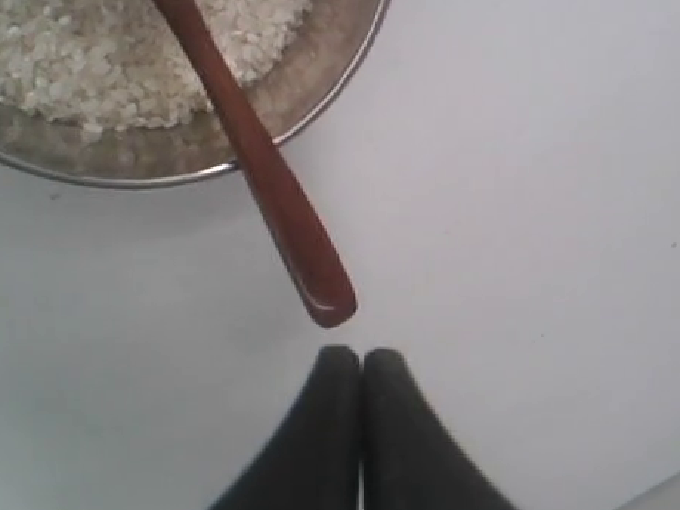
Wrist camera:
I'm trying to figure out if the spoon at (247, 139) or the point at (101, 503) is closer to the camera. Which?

spoon at (247, 139)

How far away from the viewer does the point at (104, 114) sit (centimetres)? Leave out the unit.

20.9

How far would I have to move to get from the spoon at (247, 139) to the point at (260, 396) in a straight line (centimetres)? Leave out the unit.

16.3

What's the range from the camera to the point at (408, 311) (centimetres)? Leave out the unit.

35.0

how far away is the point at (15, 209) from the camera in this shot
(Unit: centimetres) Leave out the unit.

25.0

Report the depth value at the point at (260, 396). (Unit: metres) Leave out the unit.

0.326

